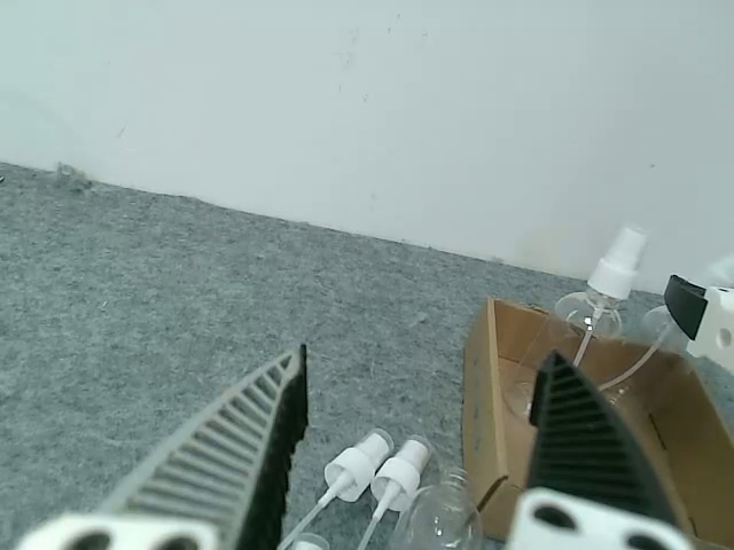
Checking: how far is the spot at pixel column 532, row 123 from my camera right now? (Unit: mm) 545
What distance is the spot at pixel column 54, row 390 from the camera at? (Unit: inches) 14
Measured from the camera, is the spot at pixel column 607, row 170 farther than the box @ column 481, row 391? Yes
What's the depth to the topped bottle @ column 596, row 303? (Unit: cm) 38
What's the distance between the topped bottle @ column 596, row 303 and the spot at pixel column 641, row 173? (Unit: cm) 27
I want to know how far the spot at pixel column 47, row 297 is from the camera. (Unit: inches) 17
